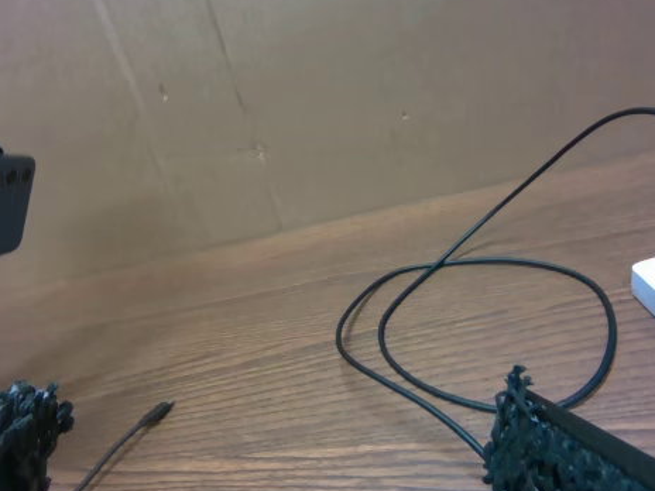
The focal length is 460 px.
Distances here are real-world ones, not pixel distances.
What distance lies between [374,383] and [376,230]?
0.259 meters

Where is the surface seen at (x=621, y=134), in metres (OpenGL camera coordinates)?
(0.344, 0.131, -0.575)

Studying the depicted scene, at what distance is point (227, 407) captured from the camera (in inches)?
14.58

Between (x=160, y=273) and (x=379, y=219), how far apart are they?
321 mm

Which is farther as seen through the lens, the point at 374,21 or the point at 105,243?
the point at 105,243

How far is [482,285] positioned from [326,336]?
147mm

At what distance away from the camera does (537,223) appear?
49.8 cm

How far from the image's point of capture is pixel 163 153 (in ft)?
2.049

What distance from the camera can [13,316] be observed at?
0.652 meters

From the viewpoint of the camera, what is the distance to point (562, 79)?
551mm

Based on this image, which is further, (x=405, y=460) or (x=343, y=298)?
(x=343, y=298)

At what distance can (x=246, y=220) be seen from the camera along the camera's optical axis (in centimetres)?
66.2

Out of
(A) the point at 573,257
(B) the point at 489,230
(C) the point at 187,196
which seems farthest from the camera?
(C) the point at 187,196

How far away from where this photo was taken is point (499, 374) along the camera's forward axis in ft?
1.096

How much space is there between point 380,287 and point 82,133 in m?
0.475

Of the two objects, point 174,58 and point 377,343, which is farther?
point 174,58

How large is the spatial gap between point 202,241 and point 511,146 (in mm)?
441

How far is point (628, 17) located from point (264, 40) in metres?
0.398

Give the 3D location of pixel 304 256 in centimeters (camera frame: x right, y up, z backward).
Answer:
(-3.0, -1.3, -57.3)

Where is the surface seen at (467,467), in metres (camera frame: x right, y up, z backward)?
(0.082, -0.131, -0.279)

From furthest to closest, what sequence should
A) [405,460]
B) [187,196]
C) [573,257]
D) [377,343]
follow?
[187,196]
[573,257]
[377,343]
[405,460]

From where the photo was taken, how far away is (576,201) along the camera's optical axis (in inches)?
20.39

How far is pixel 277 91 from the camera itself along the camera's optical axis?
0.578m
